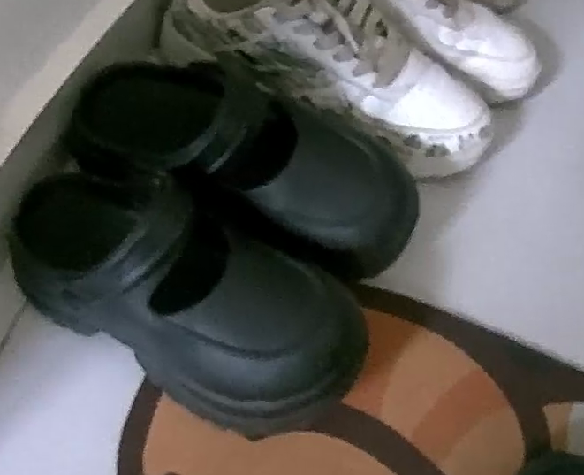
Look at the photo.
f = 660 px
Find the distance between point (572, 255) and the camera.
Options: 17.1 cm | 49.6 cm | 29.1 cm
49.6 cm

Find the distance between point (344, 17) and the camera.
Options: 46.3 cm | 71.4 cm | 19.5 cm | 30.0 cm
46.3 cm

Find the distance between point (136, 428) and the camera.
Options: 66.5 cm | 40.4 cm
40.4 cm

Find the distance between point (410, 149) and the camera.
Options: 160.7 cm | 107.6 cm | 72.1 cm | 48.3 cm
48.3 cm

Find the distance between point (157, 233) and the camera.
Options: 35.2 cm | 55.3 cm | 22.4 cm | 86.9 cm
35.2 cm

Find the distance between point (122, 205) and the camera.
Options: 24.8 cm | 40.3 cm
40.3 cm

